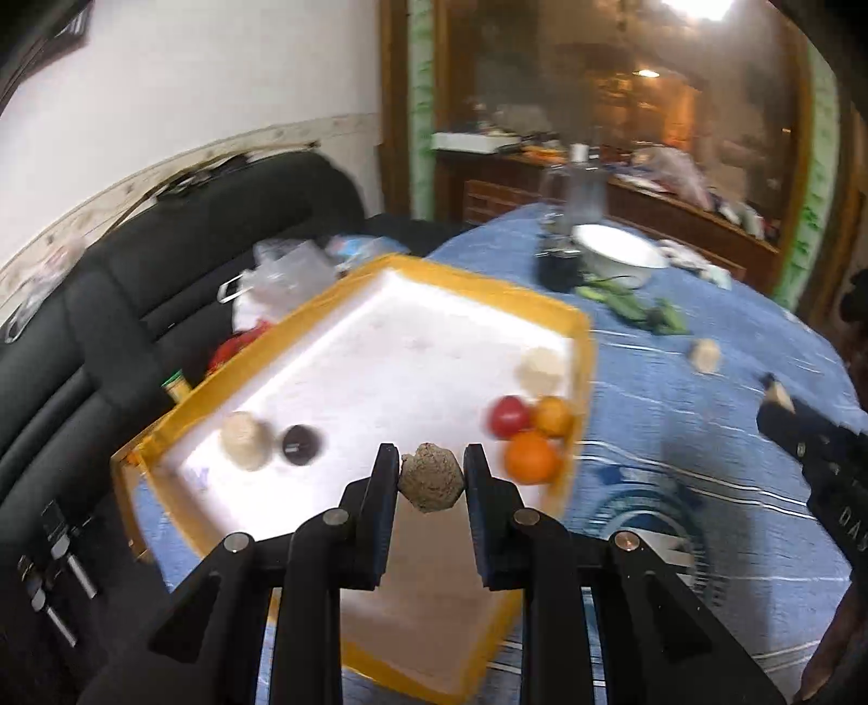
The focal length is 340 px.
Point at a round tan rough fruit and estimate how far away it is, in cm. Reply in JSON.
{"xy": [432, 478], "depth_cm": 10.5}
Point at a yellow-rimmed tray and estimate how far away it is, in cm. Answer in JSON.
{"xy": [402, 356], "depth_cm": 27.6}
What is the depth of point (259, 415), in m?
0.219
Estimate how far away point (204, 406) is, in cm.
18.7
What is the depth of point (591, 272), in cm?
37.8
